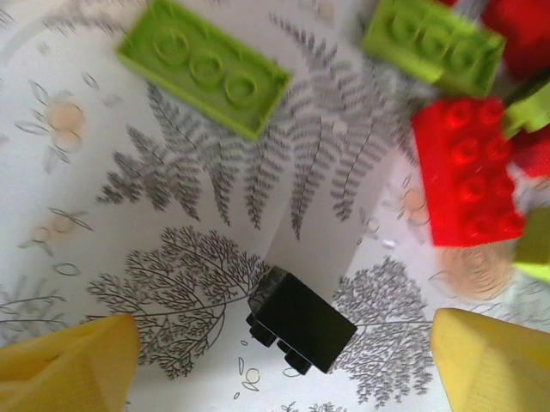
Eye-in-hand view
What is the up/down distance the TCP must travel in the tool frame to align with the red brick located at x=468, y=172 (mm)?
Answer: up: 24 millimeters
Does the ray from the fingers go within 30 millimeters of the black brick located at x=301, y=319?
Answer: yes
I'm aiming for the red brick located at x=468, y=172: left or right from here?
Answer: right
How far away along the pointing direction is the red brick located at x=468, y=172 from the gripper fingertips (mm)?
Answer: 63 millimeters
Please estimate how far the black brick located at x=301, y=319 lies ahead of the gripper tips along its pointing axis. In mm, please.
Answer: 16 millimeters
